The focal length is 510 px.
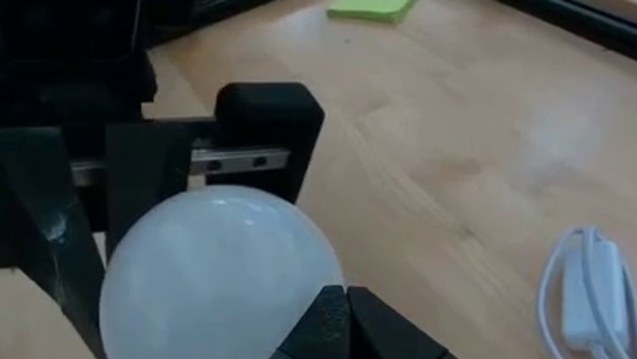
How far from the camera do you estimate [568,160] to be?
0.340 meters

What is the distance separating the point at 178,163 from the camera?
0.179m

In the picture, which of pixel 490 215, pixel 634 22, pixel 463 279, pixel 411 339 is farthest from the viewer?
pixel 634 22

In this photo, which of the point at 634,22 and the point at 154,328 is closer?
the point at 154,328

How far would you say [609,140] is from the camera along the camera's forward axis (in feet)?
1.142

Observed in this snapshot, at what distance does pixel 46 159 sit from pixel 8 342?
197 millimetres

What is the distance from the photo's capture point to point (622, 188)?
31.5cm

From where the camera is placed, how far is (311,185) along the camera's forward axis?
13.99 inches

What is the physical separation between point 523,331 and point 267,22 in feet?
1.356

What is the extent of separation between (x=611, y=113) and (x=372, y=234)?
0.195m

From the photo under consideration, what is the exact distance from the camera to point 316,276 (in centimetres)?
11.0

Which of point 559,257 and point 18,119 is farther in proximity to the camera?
point 559,257

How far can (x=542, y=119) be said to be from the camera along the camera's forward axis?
14.66 inches

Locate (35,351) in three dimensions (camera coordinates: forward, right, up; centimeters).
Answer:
(28.3, -16.5, -10.0)

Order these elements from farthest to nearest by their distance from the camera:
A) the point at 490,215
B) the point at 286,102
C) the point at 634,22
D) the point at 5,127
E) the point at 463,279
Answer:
the point at 634,22 → the point at 490,215 → the point at 463,279 → the point at 286,102 → the point at 5,127

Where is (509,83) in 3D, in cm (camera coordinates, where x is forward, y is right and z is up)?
(41.0, 14.7, 7.3)

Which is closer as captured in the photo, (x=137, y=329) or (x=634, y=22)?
(x=137, y=329)

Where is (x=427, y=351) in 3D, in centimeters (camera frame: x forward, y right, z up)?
(7.4, 1.6, -2.5)

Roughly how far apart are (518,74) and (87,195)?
1.145ft

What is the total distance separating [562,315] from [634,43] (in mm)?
259

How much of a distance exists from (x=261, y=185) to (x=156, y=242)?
0.128 meters

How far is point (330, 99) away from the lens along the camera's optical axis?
1.406 ft

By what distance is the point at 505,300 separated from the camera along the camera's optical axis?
26.9 centimetres
